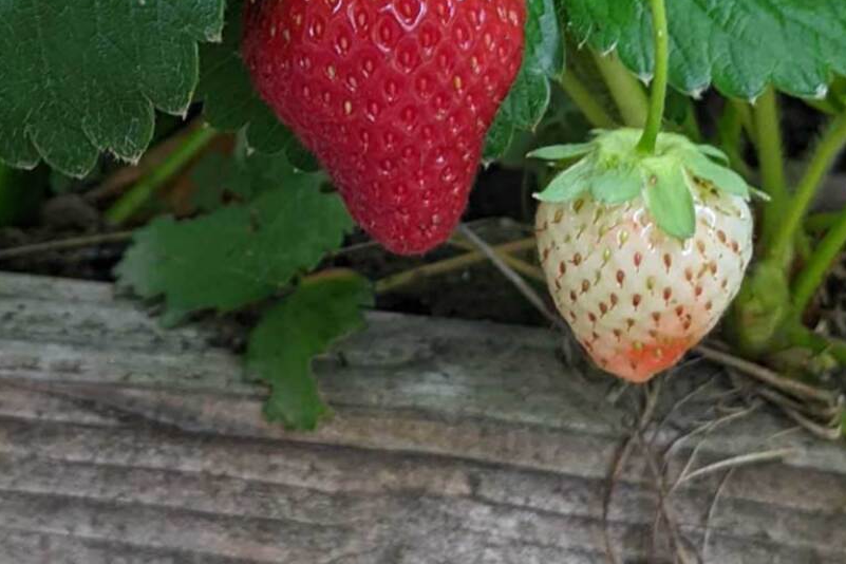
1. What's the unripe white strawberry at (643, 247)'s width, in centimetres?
2.5 cm
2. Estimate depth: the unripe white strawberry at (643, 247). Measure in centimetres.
21.2 cm
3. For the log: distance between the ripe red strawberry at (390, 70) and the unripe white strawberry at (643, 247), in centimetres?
3.7 cm
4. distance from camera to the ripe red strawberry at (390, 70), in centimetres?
20.1 cm
